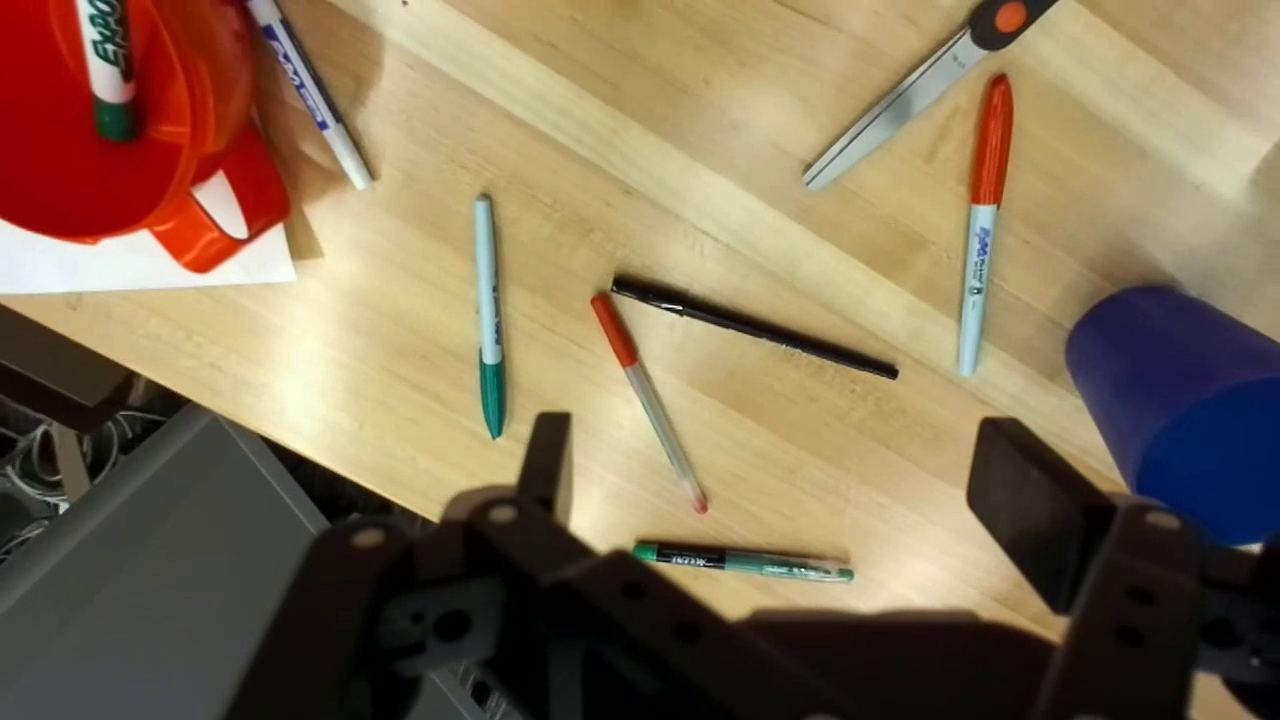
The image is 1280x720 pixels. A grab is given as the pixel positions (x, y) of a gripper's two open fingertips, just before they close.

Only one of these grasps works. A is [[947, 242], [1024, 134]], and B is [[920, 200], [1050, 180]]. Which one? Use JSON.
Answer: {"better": "B", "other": "slips"}

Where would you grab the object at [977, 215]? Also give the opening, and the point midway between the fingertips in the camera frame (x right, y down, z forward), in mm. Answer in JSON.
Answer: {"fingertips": [[940, 244], [1015, 221]], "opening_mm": 32, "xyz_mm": [152, -58, 332]}

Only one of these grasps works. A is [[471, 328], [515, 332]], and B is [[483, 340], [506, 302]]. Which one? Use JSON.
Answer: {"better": "A", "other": "too_narrow"}

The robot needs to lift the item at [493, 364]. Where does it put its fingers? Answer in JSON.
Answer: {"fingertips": [[466, 321], [522, 326]]}

